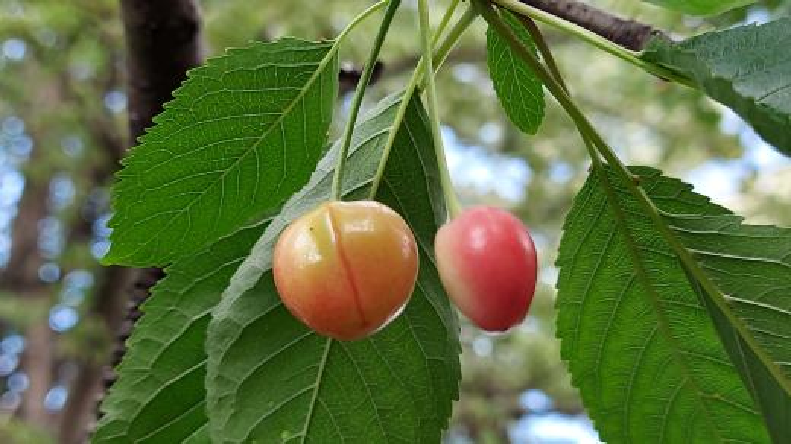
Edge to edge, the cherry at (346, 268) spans two centimetres.
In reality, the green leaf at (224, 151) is two centimetres wide.
